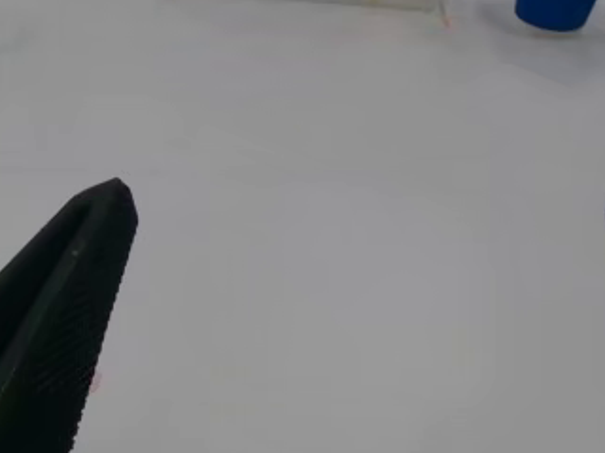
From this vantage point, how far off is the spot at (239, 104) in mm?
Answer: approximately 400mm
So how much further back is the spot at (570, 189) than the spot at (290, 408), then in mm?
Answer: approximately 107mm
Is it more than 1000mm from the camera to the spot at (602, 44)? (yes/no)
Answer: no
Tell me if the spot at (146, 376) is beyond 500mm from the camera. (yes/no)
Answer: no
